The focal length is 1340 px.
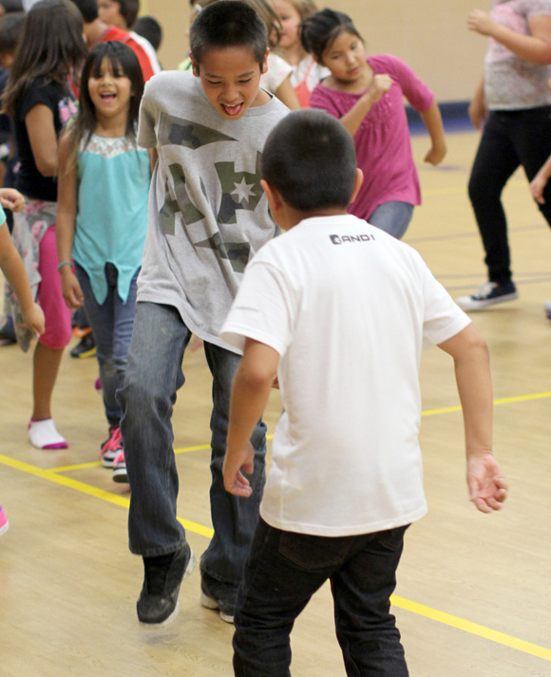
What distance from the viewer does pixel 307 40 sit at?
560 cm

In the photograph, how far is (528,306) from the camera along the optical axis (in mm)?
7880

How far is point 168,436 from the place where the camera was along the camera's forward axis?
11.2 feet

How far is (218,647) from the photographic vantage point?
336 centimetres

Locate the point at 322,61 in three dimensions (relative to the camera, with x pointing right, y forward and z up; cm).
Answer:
(20, 564, 116)

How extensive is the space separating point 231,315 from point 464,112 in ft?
60.3

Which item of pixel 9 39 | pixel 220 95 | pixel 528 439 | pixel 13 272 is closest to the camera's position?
pixel 220 95

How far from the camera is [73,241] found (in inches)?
191

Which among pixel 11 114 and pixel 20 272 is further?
pixel 11 114

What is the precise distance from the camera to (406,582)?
3.75 meters

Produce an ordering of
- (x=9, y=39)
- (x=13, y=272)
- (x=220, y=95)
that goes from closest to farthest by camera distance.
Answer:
(x=220, y=95)
(x=13, y=272)
(x=9, y=39)

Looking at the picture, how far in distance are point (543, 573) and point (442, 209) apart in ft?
28.6

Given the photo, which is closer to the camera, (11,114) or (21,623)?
(21,623)

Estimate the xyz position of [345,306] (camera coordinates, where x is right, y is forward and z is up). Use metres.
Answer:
(0.12, 2.37, 0.06)

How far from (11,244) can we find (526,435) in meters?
2.21

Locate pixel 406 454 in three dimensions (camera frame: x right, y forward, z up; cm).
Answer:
(24, 244, -21)

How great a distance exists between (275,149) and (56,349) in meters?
3.05

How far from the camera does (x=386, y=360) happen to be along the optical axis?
241cm

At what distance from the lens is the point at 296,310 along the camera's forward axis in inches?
92.6

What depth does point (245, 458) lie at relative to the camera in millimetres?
2433

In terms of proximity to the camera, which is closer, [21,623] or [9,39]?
[21,623]

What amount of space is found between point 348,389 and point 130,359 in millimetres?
1111

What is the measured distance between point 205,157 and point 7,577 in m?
1.40
